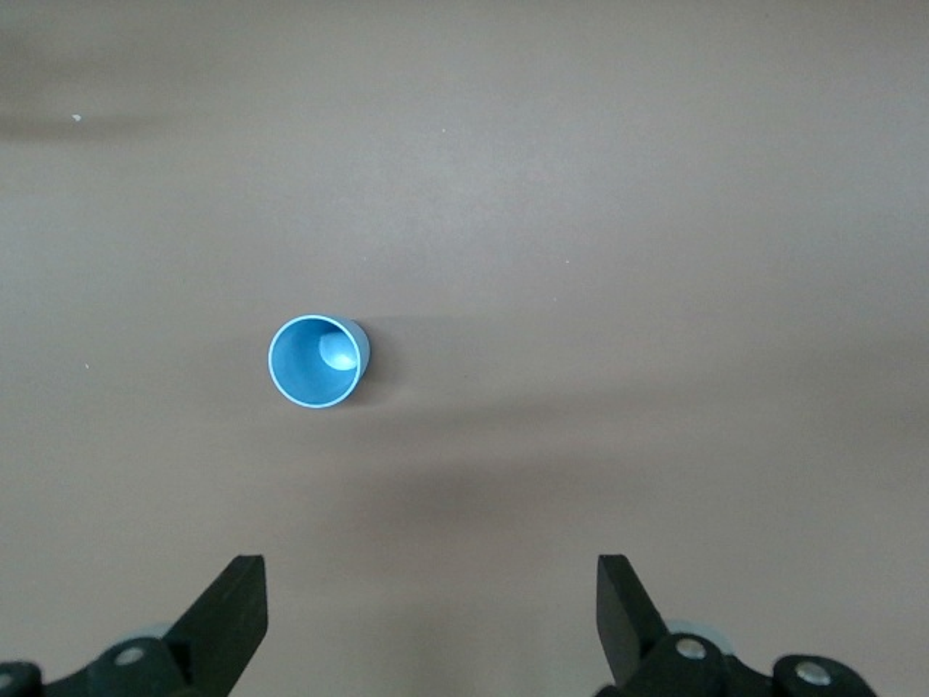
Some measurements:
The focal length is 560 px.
- Range to the blue cup? [inches] Answer in a sentence.
- It's about 23 inches away.
- Judging by the image, how wide do you think the blue cup is? [inches] Answer in a sentence.
- I'd say 3 inches.
